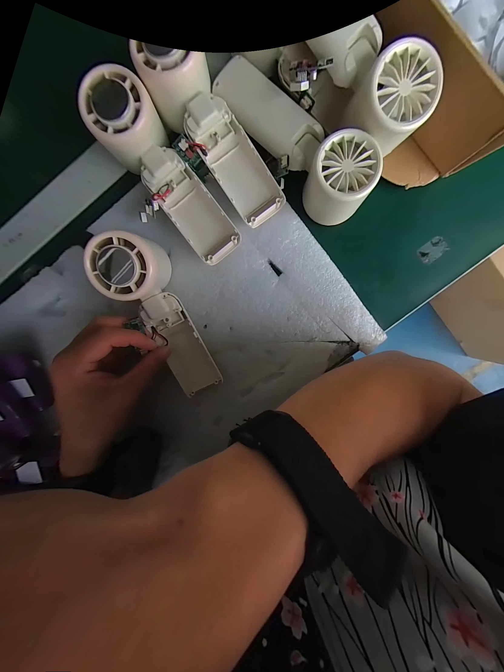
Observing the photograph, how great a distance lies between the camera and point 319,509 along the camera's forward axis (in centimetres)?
8.7

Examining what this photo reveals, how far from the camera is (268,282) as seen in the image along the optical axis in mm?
244

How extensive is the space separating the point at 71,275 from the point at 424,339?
1.184 metres

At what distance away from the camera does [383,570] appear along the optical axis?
0.250 feet

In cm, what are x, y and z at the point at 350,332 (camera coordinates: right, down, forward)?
(10.6, -0.3, 25.0)

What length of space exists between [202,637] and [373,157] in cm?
27.9

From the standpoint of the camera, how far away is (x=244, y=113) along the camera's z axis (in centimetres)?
20.8

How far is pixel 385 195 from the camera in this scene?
0.768ft

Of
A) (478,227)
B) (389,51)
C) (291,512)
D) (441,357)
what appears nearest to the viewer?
(291,512)

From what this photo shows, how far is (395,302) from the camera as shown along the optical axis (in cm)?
25.1

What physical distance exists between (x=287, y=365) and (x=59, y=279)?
0.255 m

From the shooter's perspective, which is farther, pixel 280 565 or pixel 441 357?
pixel 441 357

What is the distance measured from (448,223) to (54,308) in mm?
420

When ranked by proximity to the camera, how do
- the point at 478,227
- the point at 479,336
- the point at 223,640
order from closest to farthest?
1. the point at 223,640
2. the point at 478,227
3. the point at 479,336

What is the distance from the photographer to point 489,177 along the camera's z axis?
243mm

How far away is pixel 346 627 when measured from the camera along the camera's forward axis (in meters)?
0.125

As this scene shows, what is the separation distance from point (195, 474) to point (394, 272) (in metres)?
0.263

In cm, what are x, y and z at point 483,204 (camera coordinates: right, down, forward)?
(24.1, -13.7, 24.3)

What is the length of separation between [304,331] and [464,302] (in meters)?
0.898

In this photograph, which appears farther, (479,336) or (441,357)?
(441,357)

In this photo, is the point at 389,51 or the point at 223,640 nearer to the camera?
the point at 223,640

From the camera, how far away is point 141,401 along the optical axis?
0.731ft

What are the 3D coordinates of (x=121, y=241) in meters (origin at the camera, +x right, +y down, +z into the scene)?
(-0.108, -0.078, 0.194)
